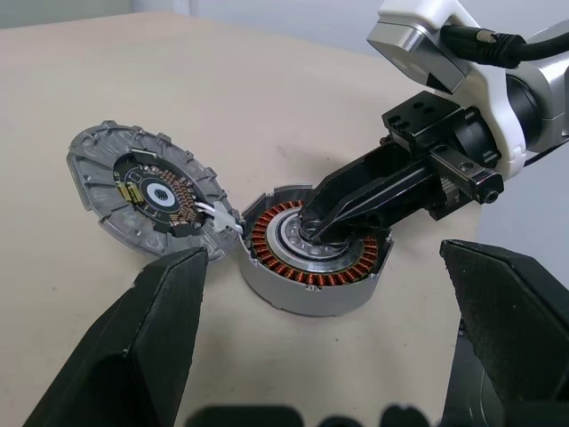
**Compare the depth of the point at 260,397 and the point at 488,294; which is closer to the camera?**
point at 488,294

**Quick check: how far is the point at 334,377 from the point at 422,58? (in mm) Digits only.**
149

**How far off is the point at 401,362 from whoever took this picture? (in mm) Digits only.**
176

**In three-dimensional space, how far apart are the point at 256,174 and the point at 401,362? (in mm) Digits only.**
174

**Quick one: depth of the point at 172,308? (in mm) Digits only.**
75

**Which is further into the scene, the point at 334,377 or the point at 256,174?**
point at 256,174

**What depth would a depth sensor at the camera report for the point at 422,58? (in mm) Digits only.**
145

